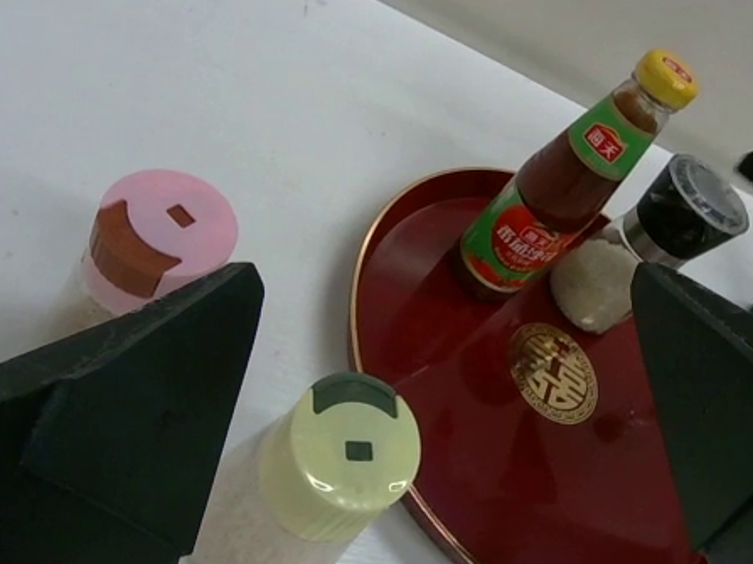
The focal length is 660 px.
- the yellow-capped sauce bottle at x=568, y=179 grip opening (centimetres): 4.5
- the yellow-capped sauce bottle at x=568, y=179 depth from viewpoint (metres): 0.359
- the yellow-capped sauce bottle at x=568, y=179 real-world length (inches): 7.3
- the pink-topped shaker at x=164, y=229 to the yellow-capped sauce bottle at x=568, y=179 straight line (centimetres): 21.0
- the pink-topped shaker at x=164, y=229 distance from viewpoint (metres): 0.225
